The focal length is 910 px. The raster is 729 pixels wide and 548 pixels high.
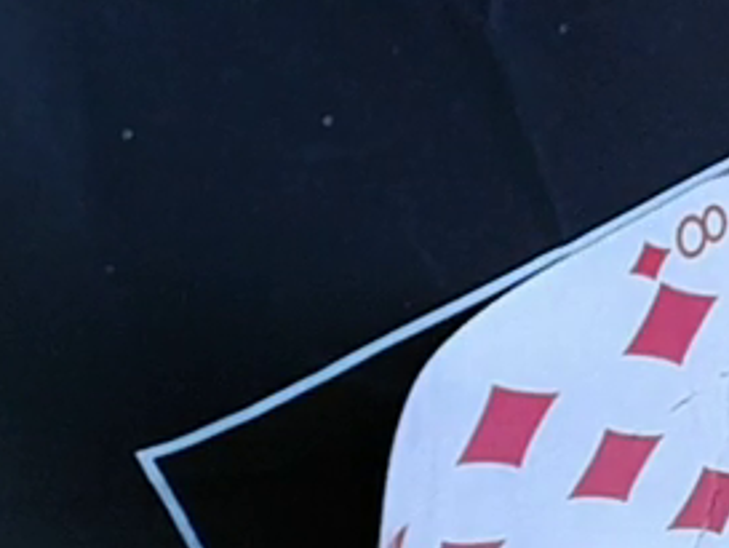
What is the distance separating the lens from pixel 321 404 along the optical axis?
0.321 ft

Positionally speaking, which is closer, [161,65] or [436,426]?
[161,65]

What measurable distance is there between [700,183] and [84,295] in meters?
0.07

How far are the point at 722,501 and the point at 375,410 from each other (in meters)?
0.06

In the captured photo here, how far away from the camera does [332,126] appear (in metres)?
0.09

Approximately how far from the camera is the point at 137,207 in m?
0.09

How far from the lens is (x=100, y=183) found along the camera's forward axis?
0.276 ft

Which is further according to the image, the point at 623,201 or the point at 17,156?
the point at 623,201

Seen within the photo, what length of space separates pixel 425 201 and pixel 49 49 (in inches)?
1.62

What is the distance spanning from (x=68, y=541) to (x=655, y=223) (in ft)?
0.25

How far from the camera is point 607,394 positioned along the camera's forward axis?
0.11 meters

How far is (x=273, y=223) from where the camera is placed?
0.298 ft

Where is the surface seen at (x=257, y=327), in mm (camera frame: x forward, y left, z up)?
(93, 11, -6)

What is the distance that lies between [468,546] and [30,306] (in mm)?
59

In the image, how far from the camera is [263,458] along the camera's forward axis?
9.7 cm

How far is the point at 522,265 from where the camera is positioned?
0.10 m

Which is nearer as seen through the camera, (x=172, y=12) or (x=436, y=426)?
(x=172, y=12)

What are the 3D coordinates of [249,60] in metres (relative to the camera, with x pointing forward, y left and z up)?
(0.085, 0.011, 0.020)

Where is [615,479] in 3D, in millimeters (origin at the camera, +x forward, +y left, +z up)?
(114, -32, -27)

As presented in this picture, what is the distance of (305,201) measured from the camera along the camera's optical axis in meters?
0.09

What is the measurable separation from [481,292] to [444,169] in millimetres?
15
